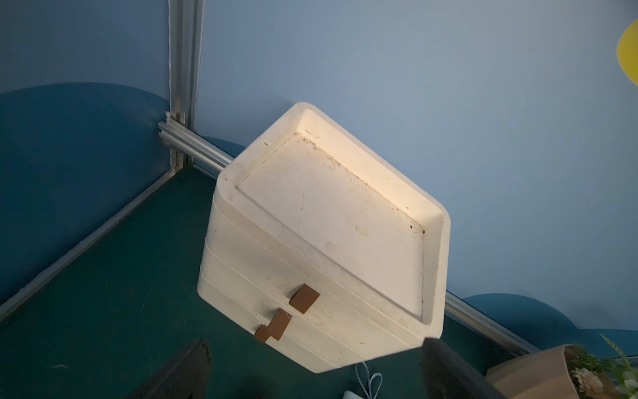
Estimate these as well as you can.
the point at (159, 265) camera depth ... 359 mm.
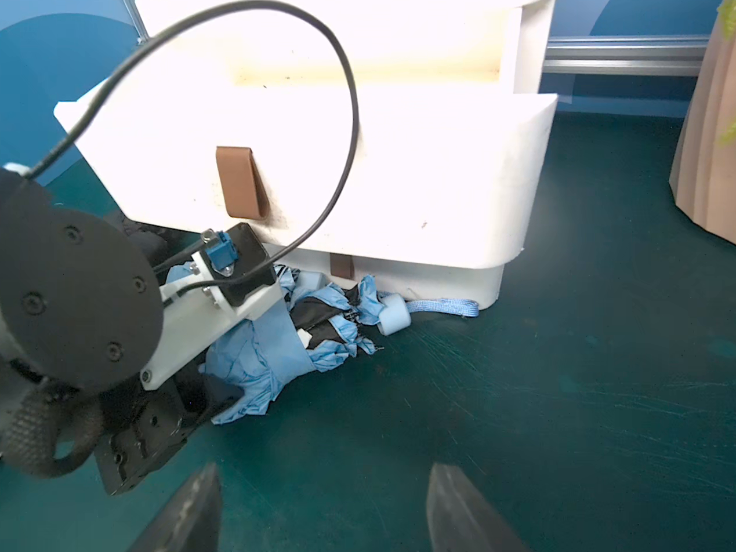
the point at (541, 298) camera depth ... 373 mm.
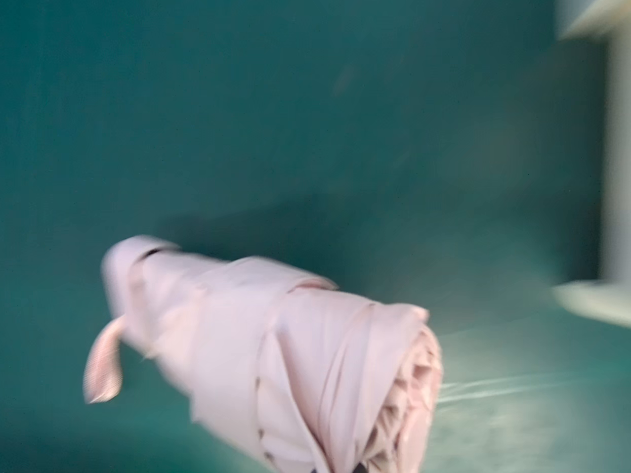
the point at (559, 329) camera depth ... 169 mm.
